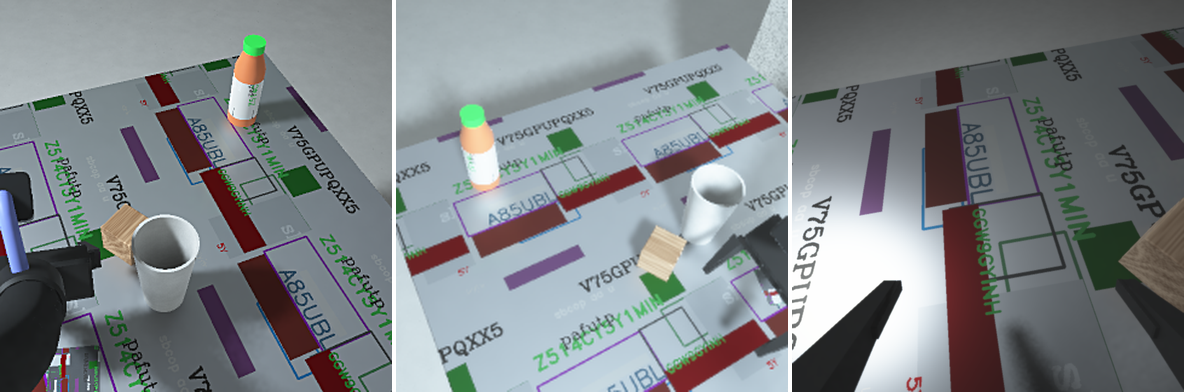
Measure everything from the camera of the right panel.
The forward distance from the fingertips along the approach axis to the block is 2.3 centimetres.
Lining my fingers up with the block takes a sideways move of 9.0 centimetres right.
